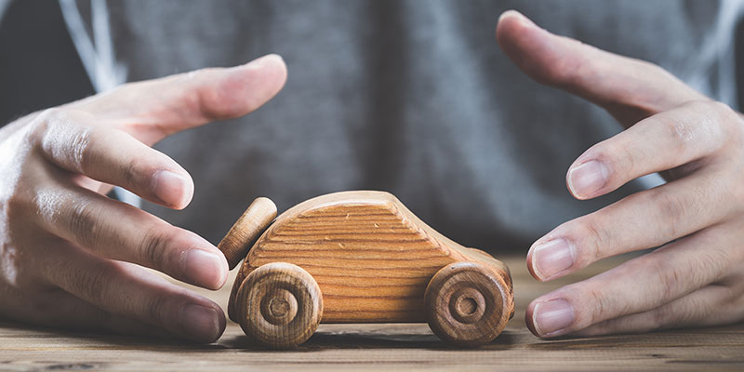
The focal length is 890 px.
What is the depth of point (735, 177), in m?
0.337
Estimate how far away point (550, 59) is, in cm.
37.4
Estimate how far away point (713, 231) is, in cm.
33.7
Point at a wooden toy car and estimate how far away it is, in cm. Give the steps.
Position in the image: (358, 272)
Endpoints: (219, 246), (511, 288)
Span in the image = sqrt((511 - 219)^2 + (288 - 246)^2) = 295 px
Physical span ≈ 10.2 cm
Depth = focal length * physical span / span in the image = 890 * 10.2 / 295 = 30.8 cm
